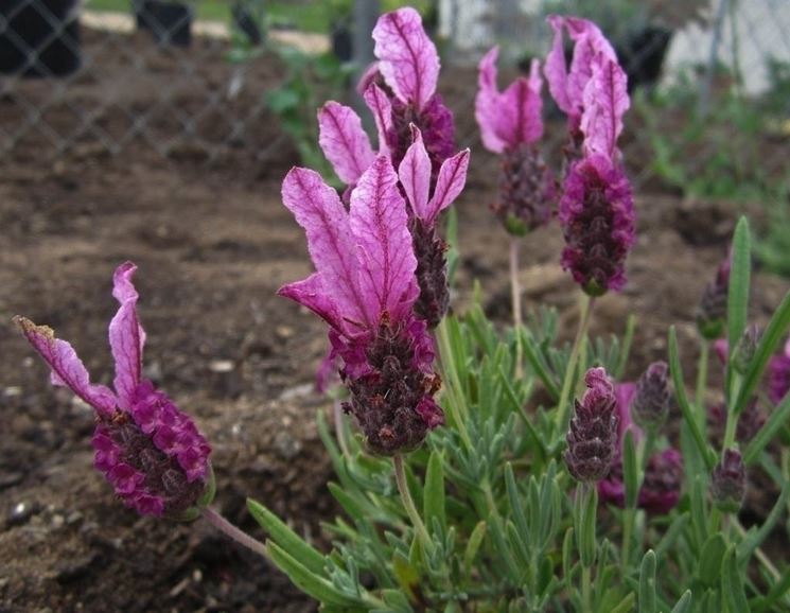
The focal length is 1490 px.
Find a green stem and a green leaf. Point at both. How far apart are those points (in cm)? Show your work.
Green stem: pixel (516, 305), depth: about 37.4 cm
Green leaf: pixel (739, 292), depth: about 34.2 cm
Offset across the image: about 4.9 cm
Depth offset = 37.4 - 34.2 = 3.2 cm
Straight-line distance = sqrt(offset across the image^2 + depth offset^2) = sqrt(4.9^2 + 3.2^2) = 5.9 cm
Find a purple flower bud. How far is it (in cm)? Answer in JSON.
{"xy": [133, 417], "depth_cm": 28.8}
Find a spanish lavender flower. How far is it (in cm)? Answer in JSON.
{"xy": [368, 302], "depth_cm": 26.3}
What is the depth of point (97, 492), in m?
0.391
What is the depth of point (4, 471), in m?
0.407
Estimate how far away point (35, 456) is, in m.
0.418
